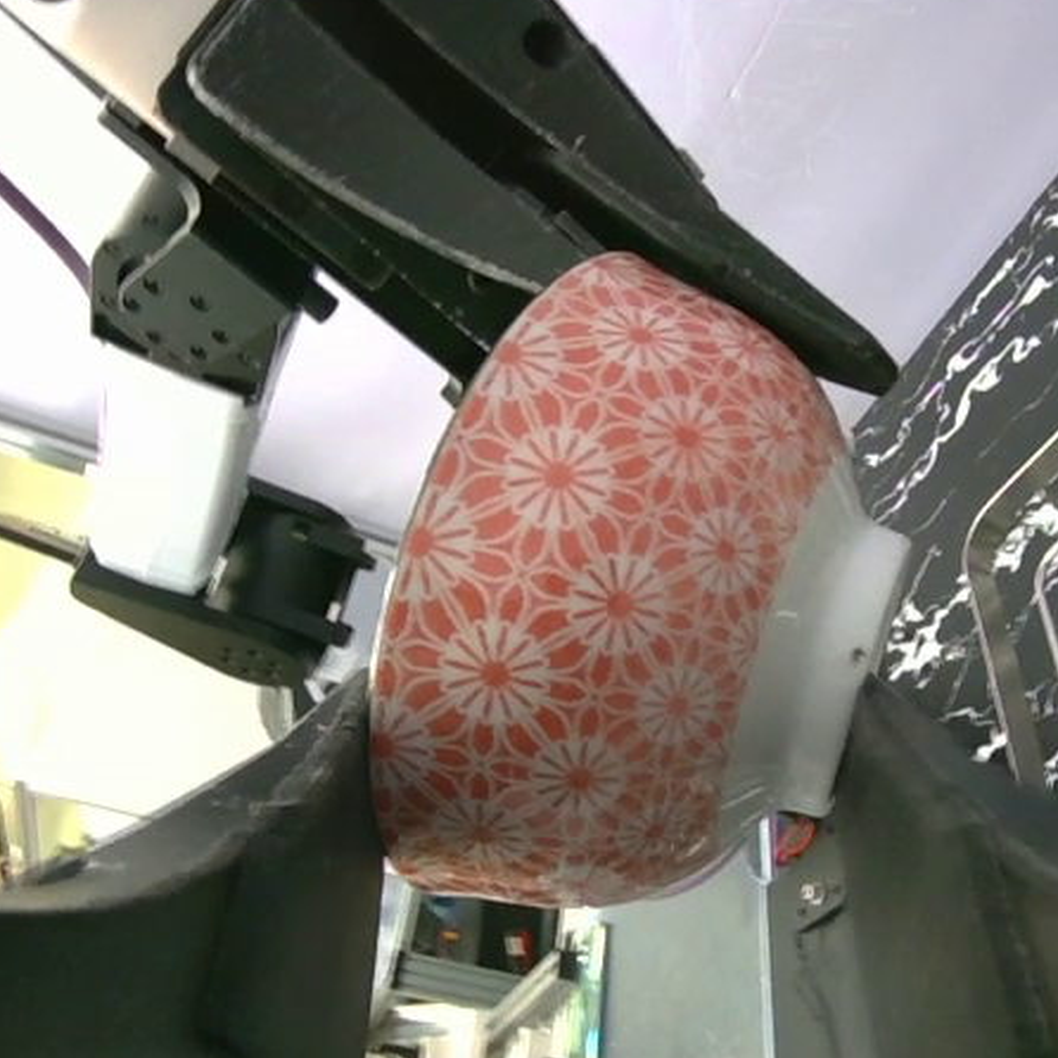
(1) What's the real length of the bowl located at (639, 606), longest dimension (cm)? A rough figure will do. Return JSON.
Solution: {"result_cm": 9}
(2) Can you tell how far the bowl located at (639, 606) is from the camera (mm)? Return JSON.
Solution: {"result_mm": 115}
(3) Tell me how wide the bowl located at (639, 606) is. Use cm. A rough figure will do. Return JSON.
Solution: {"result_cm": 6}
